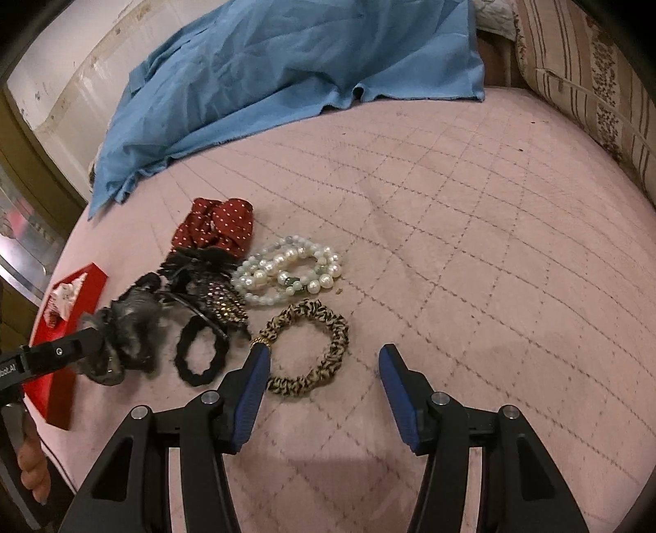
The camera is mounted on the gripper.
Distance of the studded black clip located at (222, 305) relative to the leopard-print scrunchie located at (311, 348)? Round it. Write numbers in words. Six centimetres
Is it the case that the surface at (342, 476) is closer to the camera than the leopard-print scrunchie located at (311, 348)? Yes
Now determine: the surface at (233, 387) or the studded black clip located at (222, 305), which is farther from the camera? The studded black clip located at (222, 305)
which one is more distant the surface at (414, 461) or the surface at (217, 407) The surface at (414, 461)
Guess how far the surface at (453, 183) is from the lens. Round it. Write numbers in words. Eighteen centimetres
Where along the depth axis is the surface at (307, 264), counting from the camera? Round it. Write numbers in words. Eighteen centimetres
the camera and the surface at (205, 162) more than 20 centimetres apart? Yes
